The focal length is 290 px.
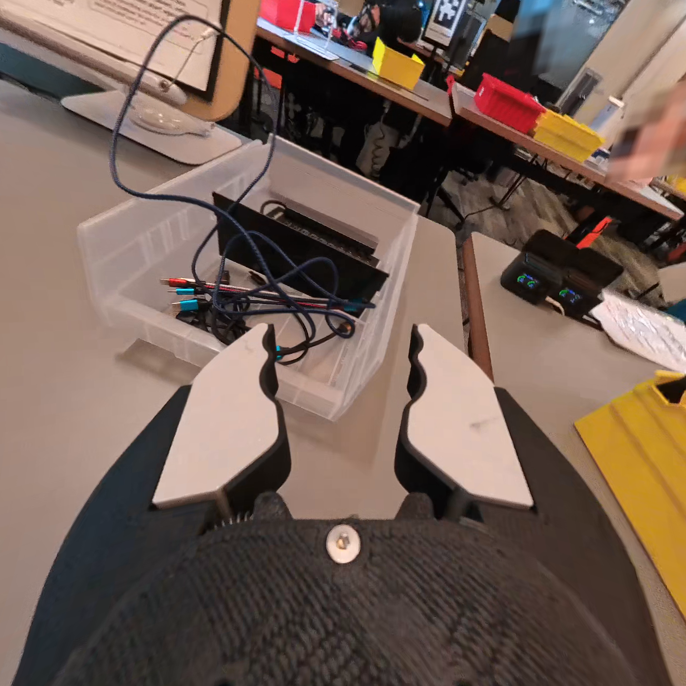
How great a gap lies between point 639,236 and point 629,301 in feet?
15.812

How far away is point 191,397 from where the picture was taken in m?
0.085

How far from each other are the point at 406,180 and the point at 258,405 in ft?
6.840

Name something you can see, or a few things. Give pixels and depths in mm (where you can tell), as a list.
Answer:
- yellow bin (638, 453): 281 mm
- clear plastic bin (123, 252)
- dark blue cable (120, 122)

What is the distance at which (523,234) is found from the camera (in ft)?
9.230

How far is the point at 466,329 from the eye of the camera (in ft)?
1.631

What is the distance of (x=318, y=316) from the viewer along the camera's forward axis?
34.0 cm

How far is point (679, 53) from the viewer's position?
14.070ft

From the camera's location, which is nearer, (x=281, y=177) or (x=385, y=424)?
(x=385, y=424)

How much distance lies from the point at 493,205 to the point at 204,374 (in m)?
3.626

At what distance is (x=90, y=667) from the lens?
1.49 inches

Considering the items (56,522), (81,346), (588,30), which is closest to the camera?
(56,522)

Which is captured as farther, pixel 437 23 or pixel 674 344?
pixel 437 23

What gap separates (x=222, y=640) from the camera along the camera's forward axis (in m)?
0.040

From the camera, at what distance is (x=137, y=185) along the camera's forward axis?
38.2 cm

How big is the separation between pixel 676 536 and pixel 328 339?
0.360m

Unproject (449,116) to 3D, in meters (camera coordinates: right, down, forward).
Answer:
(0.493, -1.051, 1.334)

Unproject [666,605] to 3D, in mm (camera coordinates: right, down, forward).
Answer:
(276, 223, 245)
